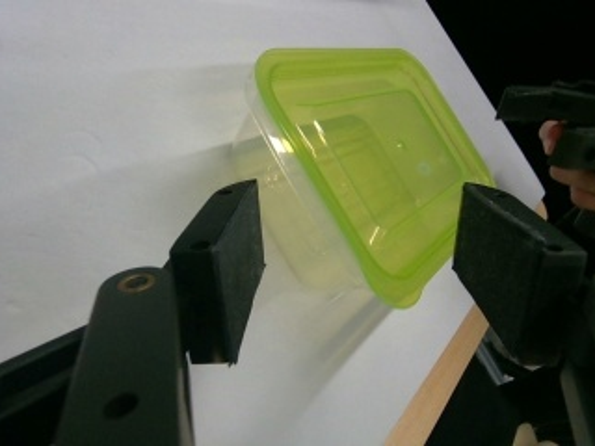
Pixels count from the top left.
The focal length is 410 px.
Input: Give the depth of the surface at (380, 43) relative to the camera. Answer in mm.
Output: Approximately 361 millimeters
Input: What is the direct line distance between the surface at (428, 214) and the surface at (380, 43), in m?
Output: Approximately 0.234 meters
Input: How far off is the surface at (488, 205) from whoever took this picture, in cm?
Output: Approximately 9.3 centimeters
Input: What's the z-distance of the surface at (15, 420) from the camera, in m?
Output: Approximately 0.060 meters
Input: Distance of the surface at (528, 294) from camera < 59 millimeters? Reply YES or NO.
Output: NO
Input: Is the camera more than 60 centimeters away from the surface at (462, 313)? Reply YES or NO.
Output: NO
